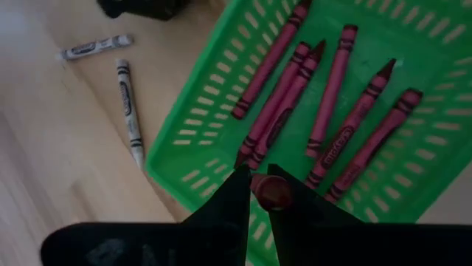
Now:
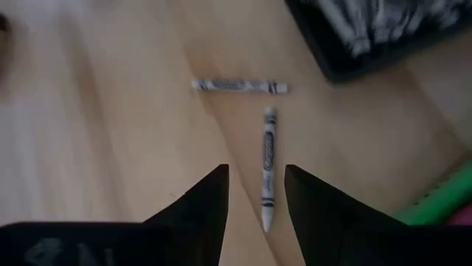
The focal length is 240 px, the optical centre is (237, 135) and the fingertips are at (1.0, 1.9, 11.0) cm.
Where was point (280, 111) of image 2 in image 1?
[130, 60]
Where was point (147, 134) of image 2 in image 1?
[34, 114]
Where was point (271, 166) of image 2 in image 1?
[130, 111]
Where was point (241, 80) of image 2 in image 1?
[93, 43]
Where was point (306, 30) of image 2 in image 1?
out of view
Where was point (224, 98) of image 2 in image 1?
[87, 62]
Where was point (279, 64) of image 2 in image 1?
[120, 21]
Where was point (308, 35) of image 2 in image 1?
out of view
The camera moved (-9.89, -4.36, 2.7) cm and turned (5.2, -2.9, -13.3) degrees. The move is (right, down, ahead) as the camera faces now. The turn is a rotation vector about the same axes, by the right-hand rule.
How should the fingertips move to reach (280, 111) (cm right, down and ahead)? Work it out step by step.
Same point in image 1: (130, 60)
Lens distortion: small
With the camera's turn undone = (130, 60) rotated by (-5.2, 2.9, 13.3) degrees = (163, 64)
Parallax in x = 163 - 280 = -117 px
Pixels from centre = 163 - 237 = -74 px
Depth = (focal length * move right - pixels from centre * move ahead) / parallax = (240 * (-9.89) - (-74) * 2.7) / (-117) = (-2373.6 - (-199.8)) / (-117) = -2173.8 / (-117) = 18.6 cm
Right of the camera = (x - centre x) * depth / focal length = (280 - 237) * 18.6 / 240 = 3.3 cm
Down from the camera = (y - centre y) * depth / focal length = (111 - 135) * 18.6 / 240 = -1.9 cm
Offset = (right, down, depth) - fingertips = (3.3, -1.9, 18.6) - (1.0, 1.9, 11.0) = (2.3, -3.8, 7.6) cm
Would the fingertips close on that exact spot? no
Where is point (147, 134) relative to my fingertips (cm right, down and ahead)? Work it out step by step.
Same point in image 1: (34, 114)
Lens distortion: small
With the camera's turn undone = (34, 114) rotated by (-5.2, 2.9, 13.3) degrees = (63, 94)
Parallax in x = 63 - 147 = -84 px
Pixels from centre = 63 - 237 = -174 px
Depth = (focal length * move right - pixels from centre * move ahead) / parallax = (240 * (-9.89) - (-174) * 2.7) / (-84) = (-2373.6 - (-469.8)) / (-84) = -1903.8 / (-84) = 22.7 cm
Right of the camera = (x - centre x) * depth / focal length = (147 - 237) * 22.7 / 240 = -8.5 cm
Down from the camera = (y - centre y) * depth / focal length = (134 - 135) * 22.7 / 240 = -0.1 cm
Offset = (right, down, depth) - fingertips = (-8.5, -0.1, 22.7) - (1.0, 1.9, 11.0) = (-9.5, -2.0, 11.7) cm
Would the fingertips close on that exact spot? no
